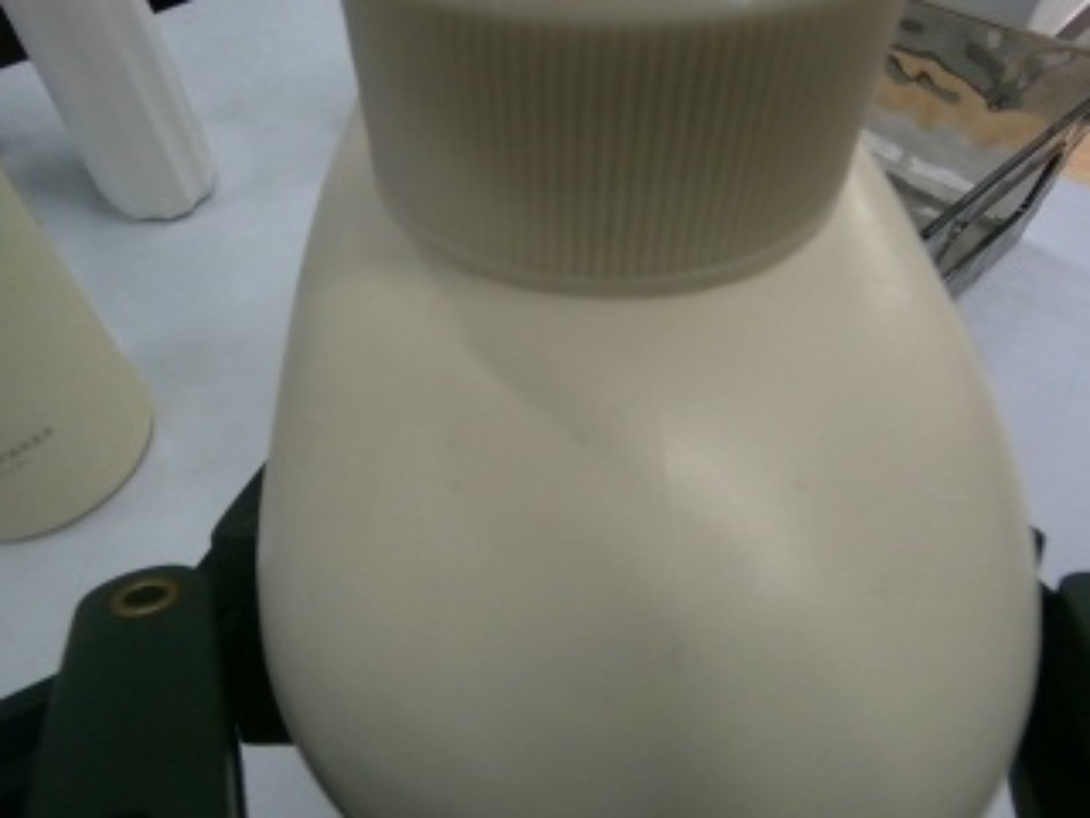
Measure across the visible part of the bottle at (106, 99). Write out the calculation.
True size: about 5.2 cm
Opposite edges: (66, 121), (171, 66)
Size in pixels = sqrt((171 - 66)^2 + (121 - 66)^2) = 119 px
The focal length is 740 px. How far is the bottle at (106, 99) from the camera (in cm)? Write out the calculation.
Depth = focal length * true size / size in pixels = 740 * 5.2 / 119 = 32.3 cm
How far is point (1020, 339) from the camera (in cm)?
28.4
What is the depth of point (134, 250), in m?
0.347
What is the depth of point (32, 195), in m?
0.379
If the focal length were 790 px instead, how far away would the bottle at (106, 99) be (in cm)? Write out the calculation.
Depth = focal length * true size / size in pixels = 790 * 5.2 / 119 = 34.5 cm
